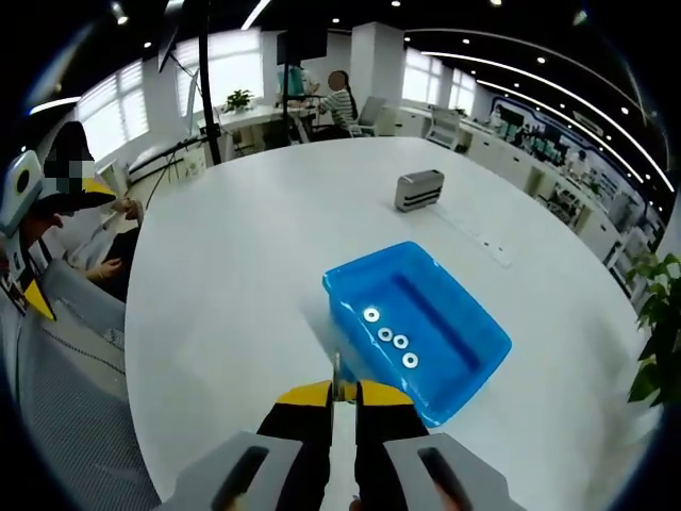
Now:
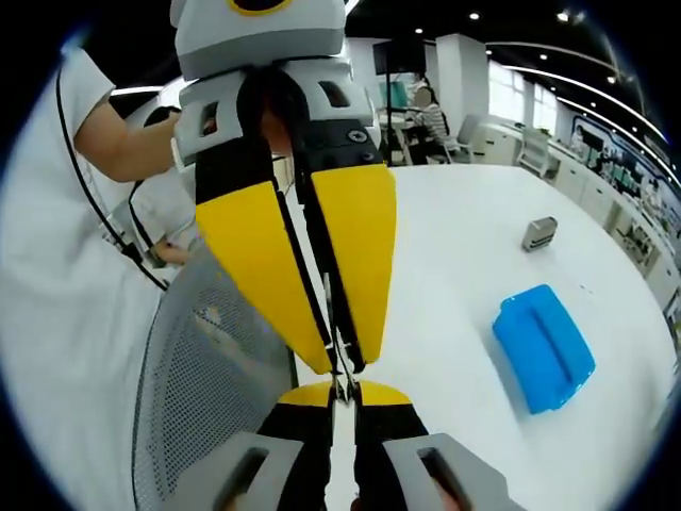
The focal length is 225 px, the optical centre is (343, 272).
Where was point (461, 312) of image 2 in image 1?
[287, 292]
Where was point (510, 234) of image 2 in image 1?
[384, 197]
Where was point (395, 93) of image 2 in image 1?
[292, 81]
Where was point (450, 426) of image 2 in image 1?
hidden
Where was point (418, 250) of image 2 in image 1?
[253, 228]
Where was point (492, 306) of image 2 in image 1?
hidden
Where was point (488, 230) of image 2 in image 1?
[351, 195]
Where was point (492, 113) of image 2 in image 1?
[405, 97]
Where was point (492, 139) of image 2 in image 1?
[401, 122]
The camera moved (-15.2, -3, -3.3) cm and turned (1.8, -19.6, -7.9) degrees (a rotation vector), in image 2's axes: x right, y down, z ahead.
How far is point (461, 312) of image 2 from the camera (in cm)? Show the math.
Same point in image 1: (287, 292)
Lens distortion: too large to triangulate
Depth by eye ≈ 29.5 cm
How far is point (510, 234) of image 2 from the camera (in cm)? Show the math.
Same point in image 1: (384, 197)
Lens distortion: too large to triangulate
Depth by eye ≈ 41.0 cm
